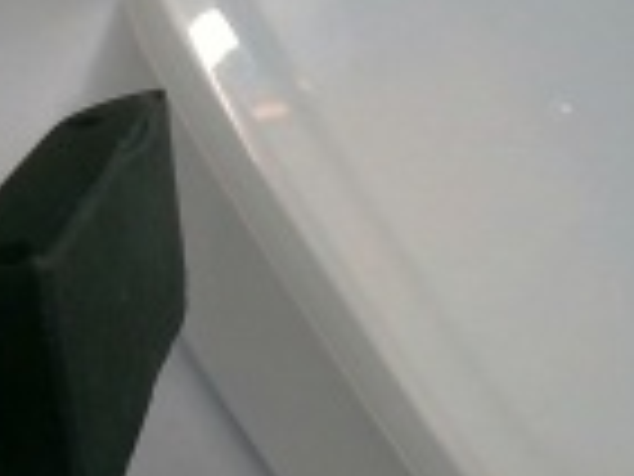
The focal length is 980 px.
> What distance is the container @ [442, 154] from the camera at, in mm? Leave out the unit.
141
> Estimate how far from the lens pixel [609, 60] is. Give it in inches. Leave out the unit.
6.5
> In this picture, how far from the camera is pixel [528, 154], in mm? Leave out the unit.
148
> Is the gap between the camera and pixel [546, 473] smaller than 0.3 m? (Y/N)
Y
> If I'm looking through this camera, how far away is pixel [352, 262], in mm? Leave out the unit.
127
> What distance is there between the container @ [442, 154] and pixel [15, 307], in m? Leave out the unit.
0.080
